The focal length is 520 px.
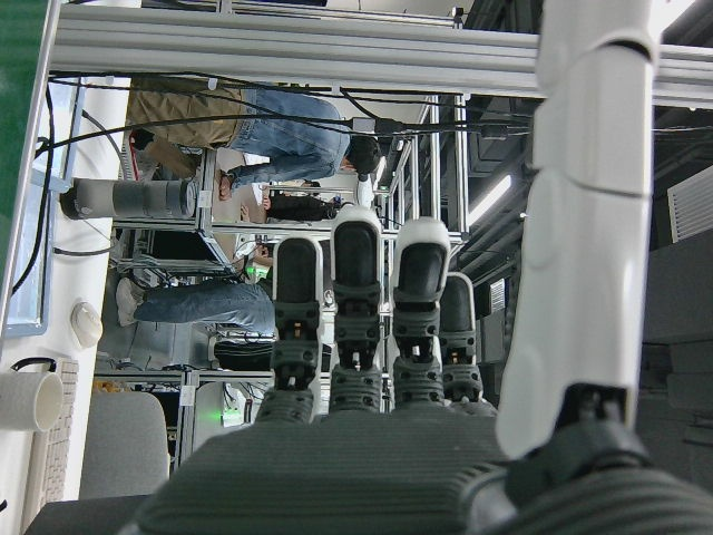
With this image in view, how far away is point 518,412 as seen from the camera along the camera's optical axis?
0.258 feet

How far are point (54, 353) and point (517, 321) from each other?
1.03 meters

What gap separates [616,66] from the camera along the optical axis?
0.07 meters

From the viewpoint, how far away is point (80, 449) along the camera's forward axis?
40.73 inches

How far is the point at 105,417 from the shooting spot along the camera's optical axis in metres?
1.20

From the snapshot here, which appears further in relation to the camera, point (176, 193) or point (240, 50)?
point (176, 193)

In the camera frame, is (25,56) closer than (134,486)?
Yes

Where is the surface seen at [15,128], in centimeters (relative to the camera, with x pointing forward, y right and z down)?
(32.9, -22.0, -9.1)

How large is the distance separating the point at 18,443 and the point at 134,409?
42.4 cm

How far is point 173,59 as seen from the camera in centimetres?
51.8

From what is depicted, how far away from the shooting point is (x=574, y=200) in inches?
2.93

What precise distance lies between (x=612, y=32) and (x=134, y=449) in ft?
4.37

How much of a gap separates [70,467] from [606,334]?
3.755ft

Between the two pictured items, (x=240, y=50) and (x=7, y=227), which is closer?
(x=7, y=227)

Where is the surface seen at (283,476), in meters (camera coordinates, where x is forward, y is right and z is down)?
(0.081, -0.012, 0.032)

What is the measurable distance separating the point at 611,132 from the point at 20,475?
989mm

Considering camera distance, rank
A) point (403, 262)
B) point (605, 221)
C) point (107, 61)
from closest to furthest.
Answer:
point (605, 221)
point (403, 262)
point (107, 61)

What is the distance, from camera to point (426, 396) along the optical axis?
17.6 cm

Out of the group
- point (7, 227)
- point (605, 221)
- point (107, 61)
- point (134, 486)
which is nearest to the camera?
point (605, 221)

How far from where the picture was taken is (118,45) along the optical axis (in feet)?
1.68

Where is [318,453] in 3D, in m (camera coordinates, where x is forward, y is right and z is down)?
(0.086, -0.007, 0.030)

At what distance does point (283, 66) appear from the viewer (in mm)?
526

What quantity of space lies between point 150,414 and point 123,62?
0.94 metres
